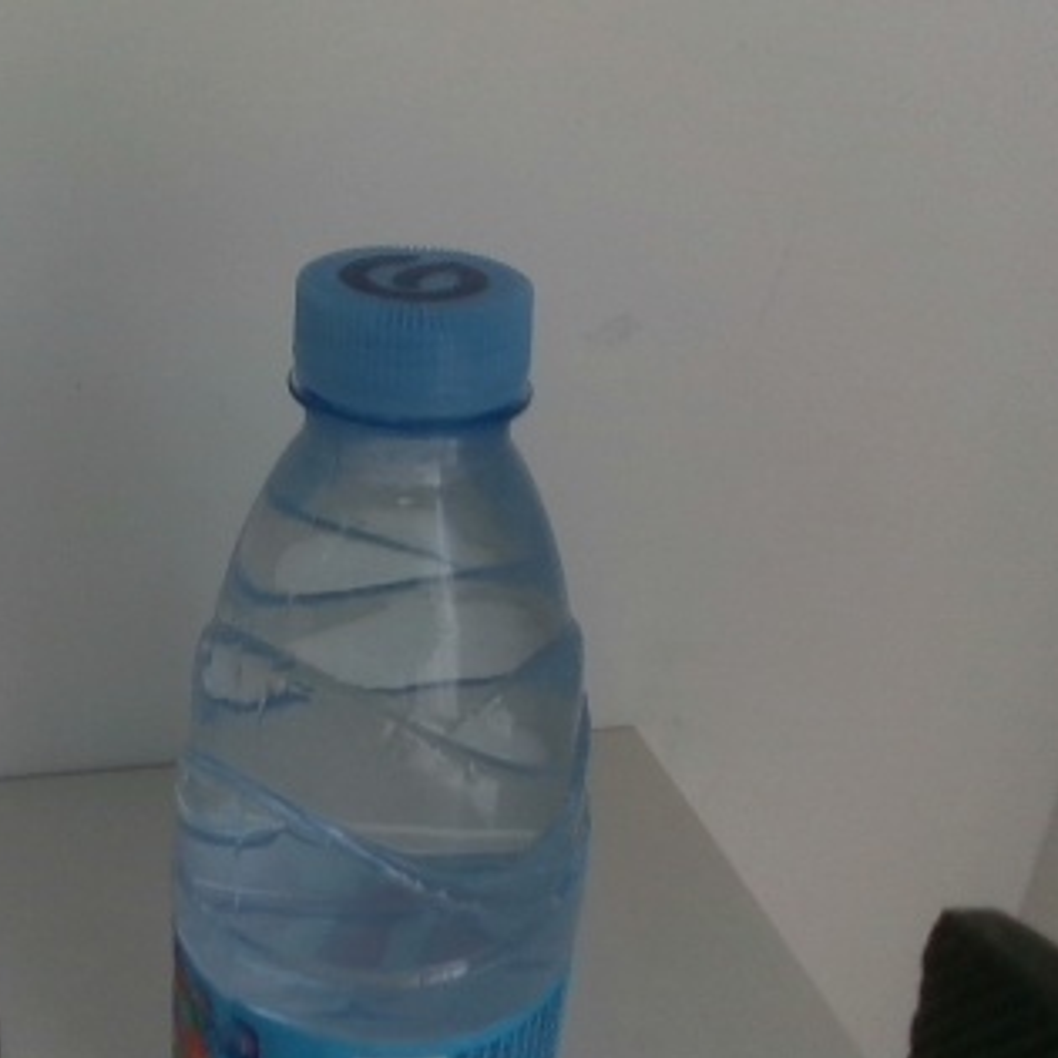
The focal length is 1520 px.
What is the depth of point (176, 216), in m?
0.31
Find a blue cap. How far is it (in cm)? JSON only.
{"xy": [418, 330], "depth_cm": 19.4}
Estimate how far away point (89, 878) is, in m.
0.35
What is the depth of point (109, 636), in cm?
36.0
